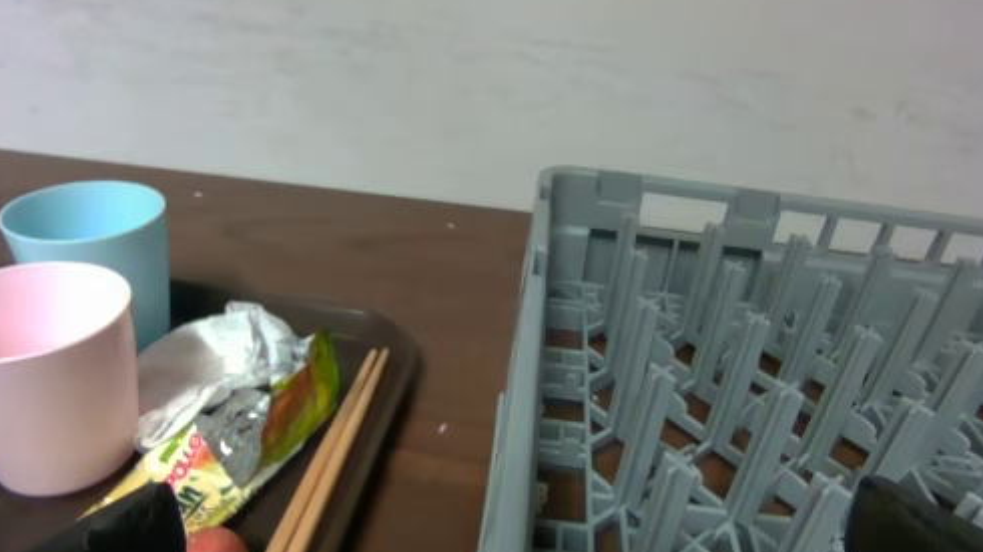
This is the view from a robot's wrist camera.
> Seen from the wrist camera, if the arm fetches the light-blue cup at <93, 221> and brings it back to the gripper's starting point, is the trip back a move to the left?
No.
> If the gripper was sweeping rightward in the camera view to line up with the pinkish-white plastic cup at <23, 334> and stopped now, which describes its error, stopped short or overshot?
Overshot.
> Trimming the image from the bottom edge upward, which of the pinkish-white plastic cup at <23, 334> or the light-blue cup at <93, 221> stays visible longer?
The light-blue cup.
